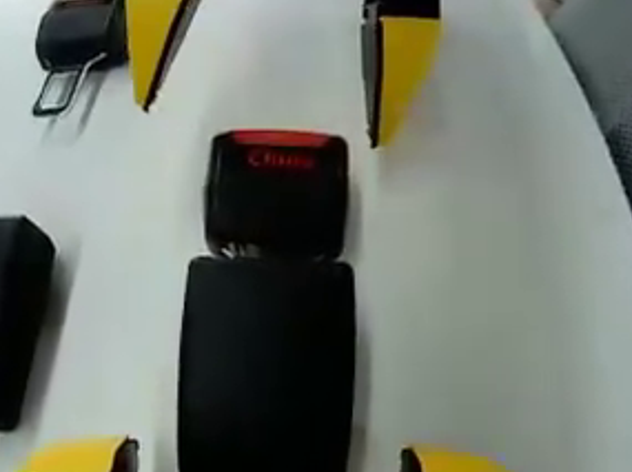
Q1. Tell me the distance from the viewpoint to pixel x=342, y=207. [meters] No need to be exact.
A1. Somewhere near 0.15 meters.

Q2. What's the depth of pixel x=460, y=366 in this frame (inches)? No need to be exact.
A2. Somewhere near 6 inches.

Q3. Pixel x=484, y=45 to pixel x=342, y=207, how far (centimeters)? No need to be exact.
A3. It's about 16 centimeters.

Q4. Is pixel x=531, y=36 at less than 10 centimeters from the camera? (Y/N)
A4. N

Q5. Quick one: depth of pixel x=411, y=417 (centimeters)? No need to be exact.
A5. Its depth is about 15 centimeters.

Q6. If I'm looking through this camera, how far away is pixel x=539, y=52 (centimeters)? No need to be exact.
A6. I'd say 25 centimeters.

